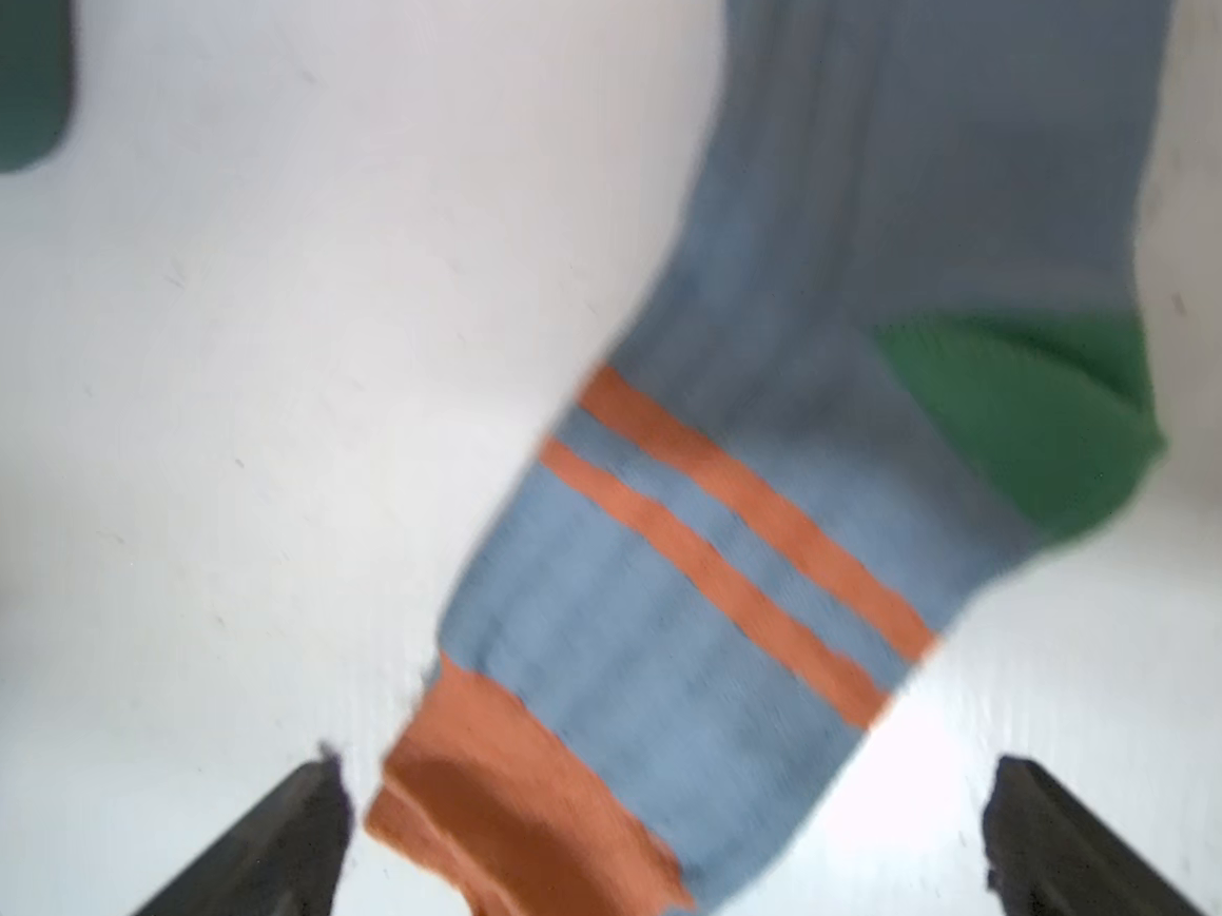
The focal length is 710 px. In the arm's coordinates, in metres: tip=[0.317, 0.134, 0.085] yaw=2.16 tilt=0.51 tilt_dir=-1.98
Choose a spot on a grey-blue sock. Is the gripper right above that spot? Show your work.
Grey-blue sock: at (865, 334)
Spot straight below the gripper: (743, 626)
Offset right in the picture: about 0.026 m
Offset up in the picture: about 0.061 m
Picture right, in the arm's axes = (cos(yaw), sin(yaw)) = (cos(2.16), sin(2.16)) = (-0.556, 0.831)
Picture up, in the arm's axes = (-sin(yaw), cos(yaw)) = (-0.831, -0.556)
Move = offset right * picture right + offset up * picture up = 0.026 * (-0.556, 0.831) + 0.061 * (-0.831, -0.556) = (-0.065, -0.012) m
Target = tip + move = (0.317, 0.134) + (-0.065, -0.012) = (0.252, 0.122) m
Distance to move = sqrt((-0.065)^2 + (-0.012)^2) = 0.066 m
Lined up (within 0.02 m)? 0.066 >= 0.02, so no
